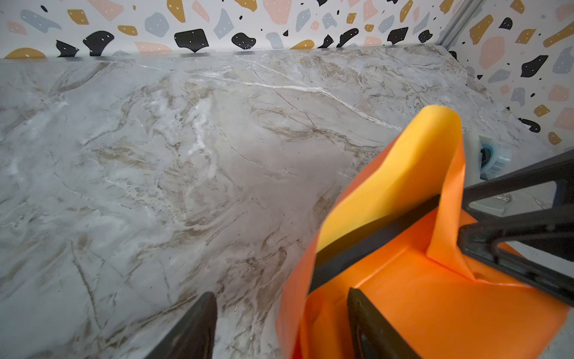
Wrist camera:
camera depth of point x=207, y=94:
0.327 m.
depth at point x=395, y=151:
0.105 m.
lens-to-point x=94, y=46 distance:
0.346 m.
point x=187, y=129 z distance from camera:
0.288 m.
